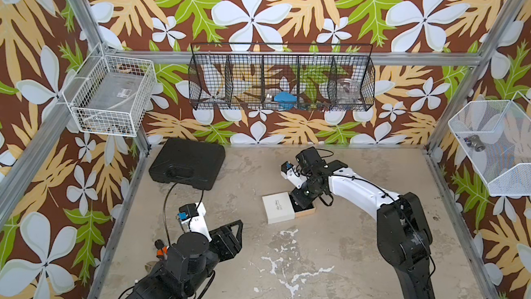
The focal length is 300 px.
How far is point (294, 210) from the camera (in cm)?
99.2
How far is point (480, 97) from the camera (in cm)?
98.8
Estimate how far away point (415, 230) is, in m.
0.601
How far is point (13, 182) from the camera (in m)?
0.595
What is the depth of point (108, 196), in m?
1.004
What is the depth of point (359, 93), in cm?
100.8
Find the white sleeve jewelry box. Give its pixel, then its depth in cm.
(278, 207), 100.7 cm
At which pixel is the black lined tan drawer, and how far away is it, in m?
(309, 209), 1.008 m
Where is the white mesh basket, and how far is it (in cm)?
(513, 150), 83.4 cm
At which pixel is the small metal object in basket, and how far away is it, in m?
(474, 141), 0.873 m
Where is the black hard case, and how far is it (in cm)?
(187, 161), 112.5 cm
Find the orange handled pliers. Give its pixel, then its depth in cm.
(160, 249), 93.3 cm
